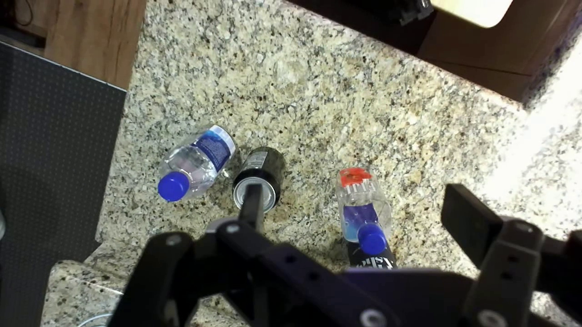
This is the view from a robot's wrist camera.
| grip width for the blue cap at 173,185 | 3.4 cm |
